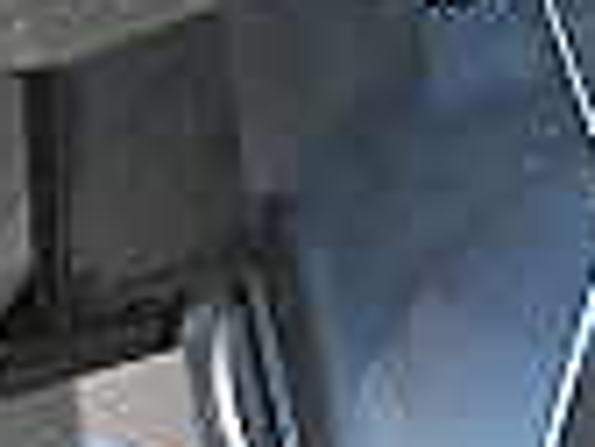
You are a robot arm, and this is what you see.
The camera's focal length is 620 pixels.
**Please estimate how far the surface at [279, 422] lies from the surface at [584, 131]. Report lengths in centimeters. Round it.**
27 cm

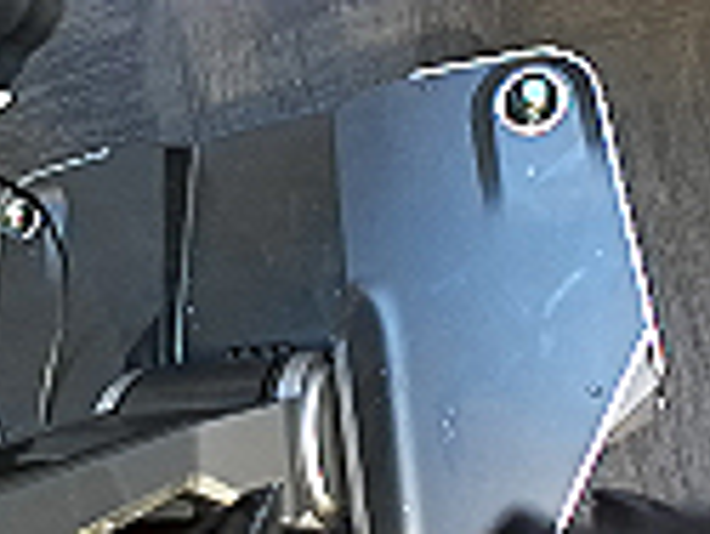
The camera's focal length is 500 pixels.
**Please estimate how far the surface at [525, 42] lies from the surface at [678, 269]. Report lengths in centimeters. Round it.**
38 cm

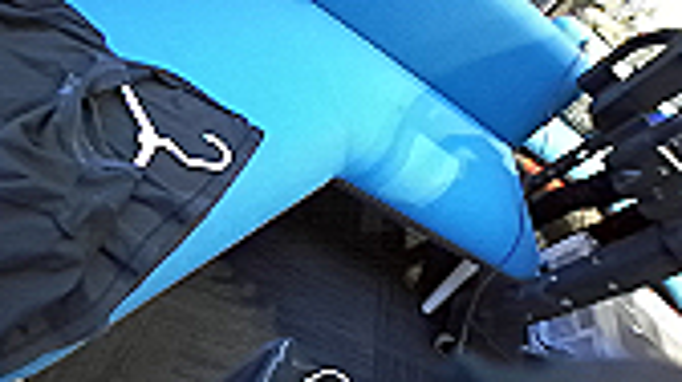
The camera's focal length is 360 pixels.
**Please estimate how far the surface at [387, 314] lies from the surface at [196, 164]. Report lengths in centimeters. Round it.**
94 cm

